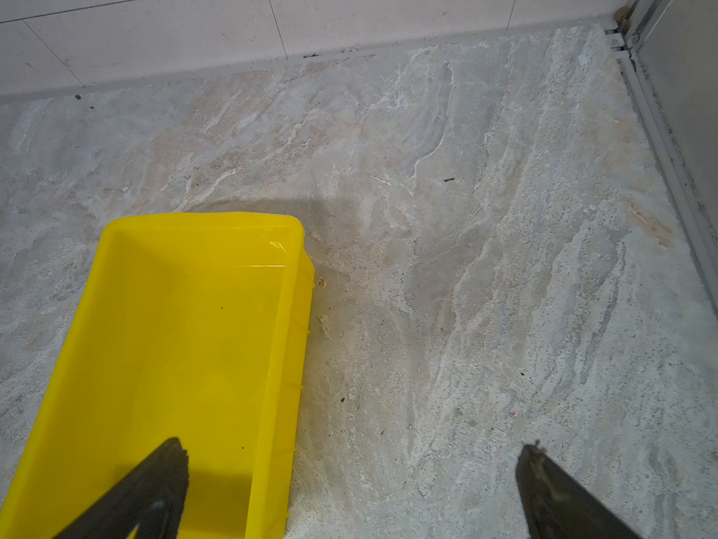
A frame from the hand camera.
Measure how far the point at [14, 389] and the point at [250, 39] are from each other. Give it in mm.
=> approximately 474 mm
how far is the point at [117, 164] from the point at [478, 204] in real life
Give it in mm.
=> approximately 449 mm
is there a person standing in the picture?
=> no, there's nobody in view.
Does the point at [478, 204] lie farther from the camera than the yellow bin at [293, 326]? (yes/no)
=> yes
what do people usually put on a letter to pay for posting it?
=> a postage stamp
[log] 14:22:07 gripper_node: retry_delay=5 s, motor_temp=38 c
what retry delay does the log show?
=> 5 s
Length of the straight line joining the point at [539, 94] and the yellow bin at [293, 326] in mm?
=> approximately 364 mm
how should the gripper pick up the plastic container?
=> grip it by the rim on one side and lift slowly so it doesn't tip or slip.
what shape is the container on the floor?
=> it's rectangular with rounded corners.
